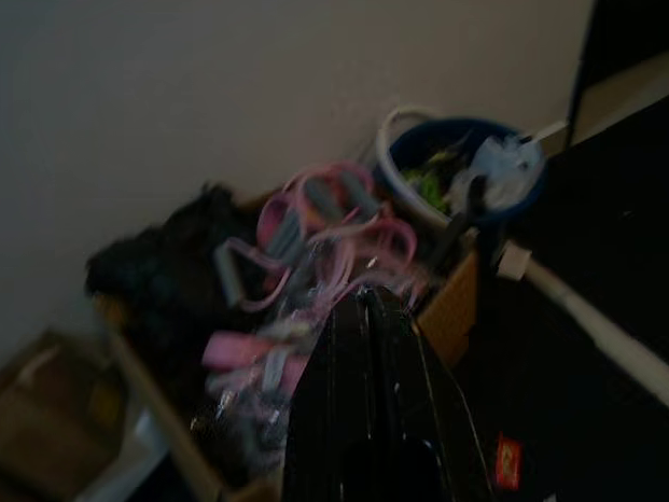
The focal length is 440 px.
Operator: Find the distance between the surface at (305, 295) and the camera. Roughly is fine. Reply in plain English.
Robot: 0.66 m.
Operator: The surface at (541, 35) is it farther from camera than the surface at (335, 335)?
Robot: Yes.
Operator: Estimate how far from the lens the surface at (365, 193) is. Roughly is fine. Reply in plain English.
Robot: Looks like 0.71 m.
